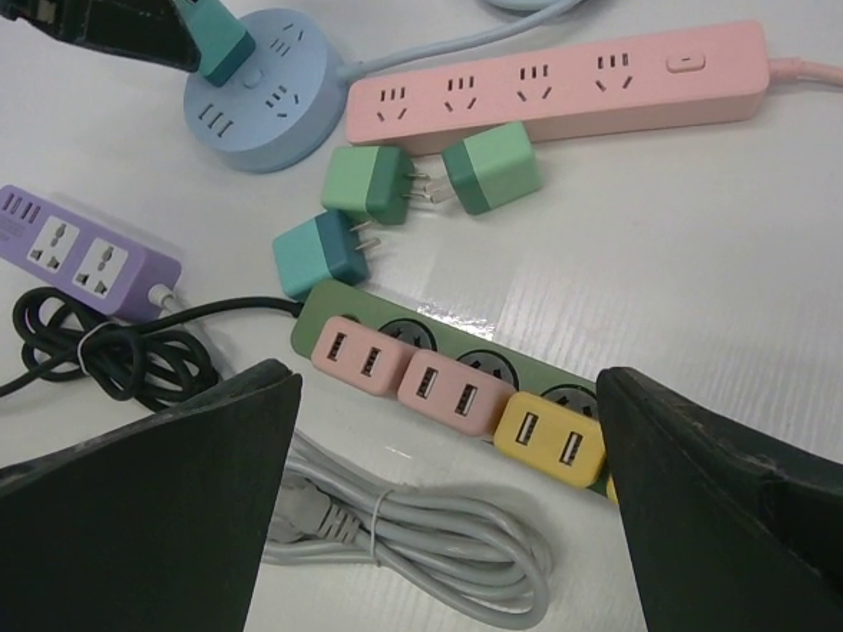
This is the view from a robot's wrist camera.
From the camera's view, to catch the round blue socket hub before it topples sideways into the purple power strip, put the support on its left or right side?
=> Left.
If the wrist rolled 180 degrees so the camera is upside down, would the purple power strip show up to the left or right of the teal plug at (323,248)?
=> Right.
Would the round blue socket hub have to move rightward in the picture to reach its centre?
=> Yes.
